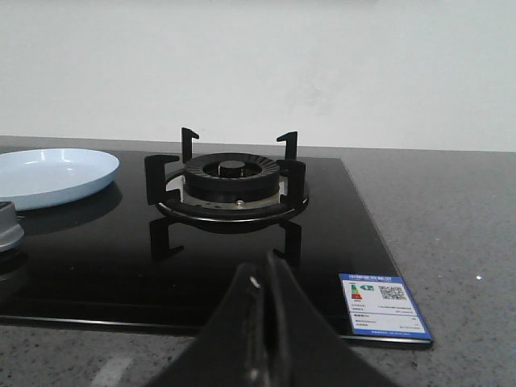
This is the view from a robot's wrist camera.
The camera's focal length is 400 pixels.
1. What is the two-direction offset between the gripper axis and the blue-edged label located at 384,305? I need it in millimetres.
You'd move 82 mm to the right and 97 mm down.
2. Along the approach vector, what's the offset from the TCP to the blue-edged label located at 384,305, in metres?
0.123 m more.
